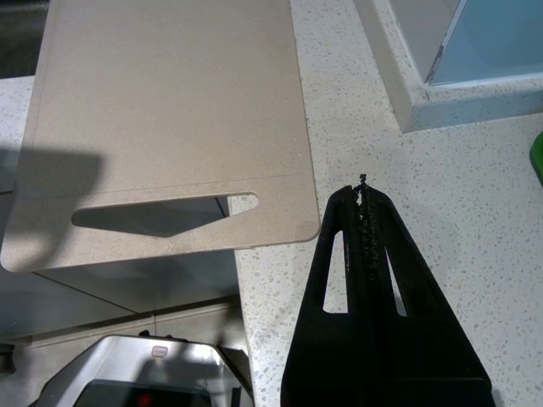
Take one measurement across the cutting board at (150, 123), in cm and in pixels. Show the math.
Actual size ≈ 23.9 cm
Endpoints: (24, 137), (303, 107)
Size in the image = sqrt((303 - 24)^2 + (137 - 107)^2) = 281 px
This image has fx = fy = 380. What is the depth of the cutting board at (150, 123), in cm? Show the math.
Distance = focal length * actual size / size in the image = 380 * 23.9 / 281 = 32.3 cm
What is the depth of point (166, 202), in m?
0.304
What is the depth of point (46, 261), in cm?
27.5
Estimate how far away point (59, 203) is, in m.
0.294
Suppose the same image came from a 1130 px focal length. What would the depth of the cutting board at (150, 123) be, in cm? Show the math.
Distance = focal length * actual size / size in the image = 1130 * 23.9 / 281 = 96.1 cm
